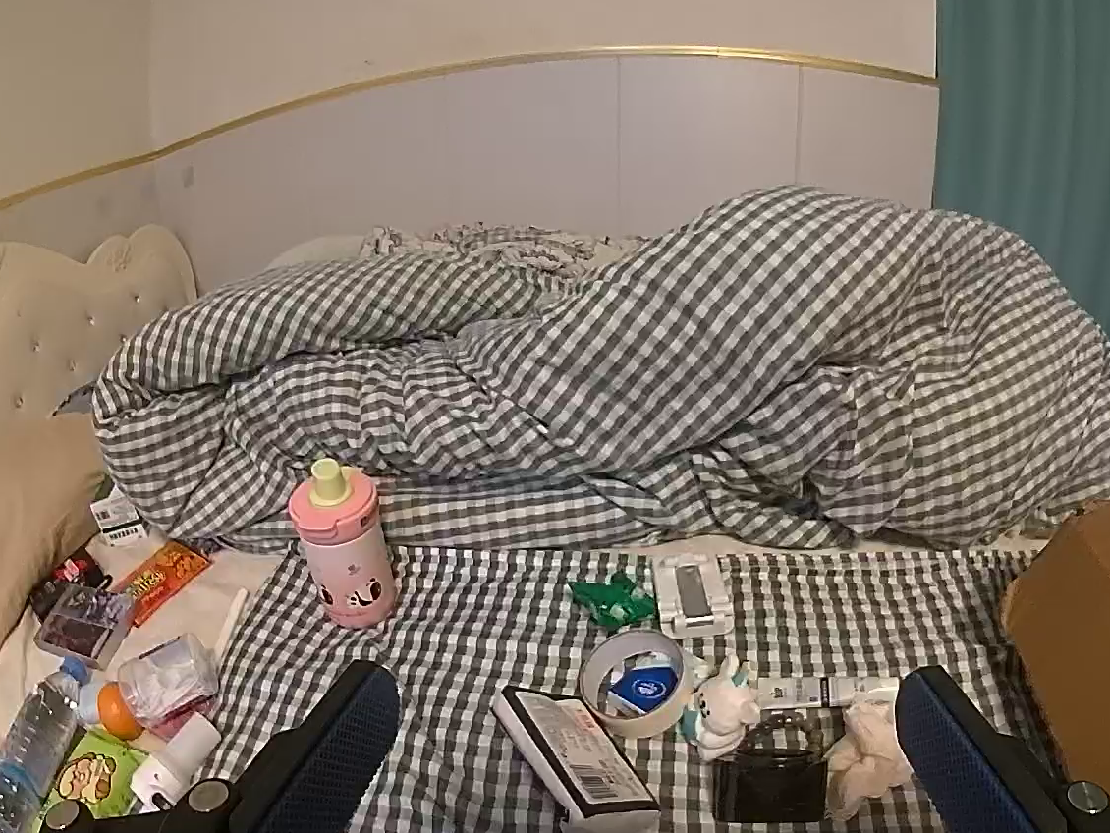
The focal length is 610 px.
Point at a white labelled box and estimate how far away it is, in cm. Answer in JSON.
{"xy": [577, 762], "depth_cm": 35.3}
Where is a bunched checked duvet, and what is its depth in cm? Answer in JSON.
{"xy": [631, 374], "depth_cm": 53.2}
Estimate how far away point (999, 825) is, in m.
0.067
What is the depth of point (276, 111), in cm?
107.3
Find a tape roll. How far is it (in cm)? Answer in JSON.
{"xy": [640, 684], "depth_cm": 44.8}
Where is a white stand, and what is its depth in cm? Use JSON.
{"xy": [692, 592], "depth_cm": 53.8}
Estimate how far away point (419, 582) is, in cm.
58.1
